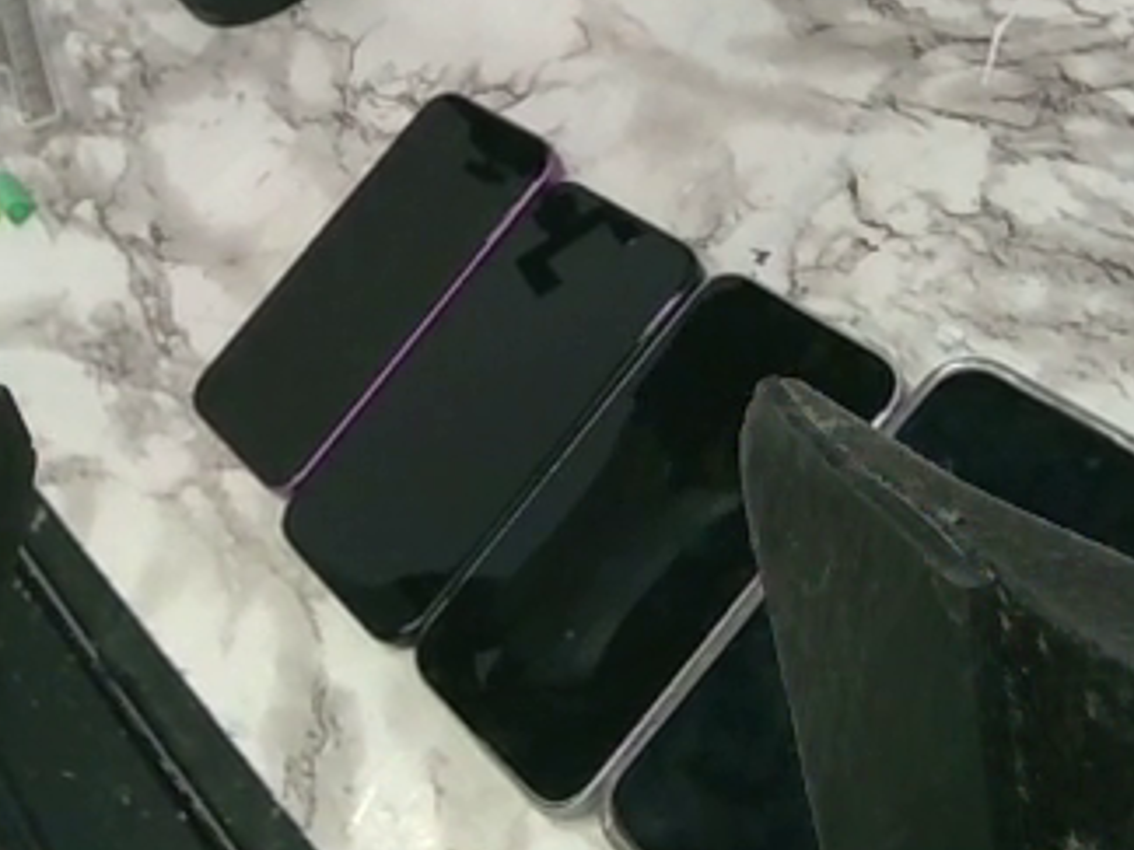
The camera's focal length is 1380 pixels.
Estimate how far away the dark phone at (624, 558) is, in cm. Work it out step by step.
True span ≈ 14.3 cm
Edges: (481, 737), (814, 323)
Span in pixels = √((814 − 481)² + (737 − 323)²) = 531 px
Depth = focal length × true span ÷ span in pixels = 1380 × 14.3 ÷ 531 = 37.2 cm
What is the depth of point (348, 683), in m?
0.400
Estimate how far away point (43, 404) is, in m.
0.539
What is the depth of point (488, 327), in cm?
43.4
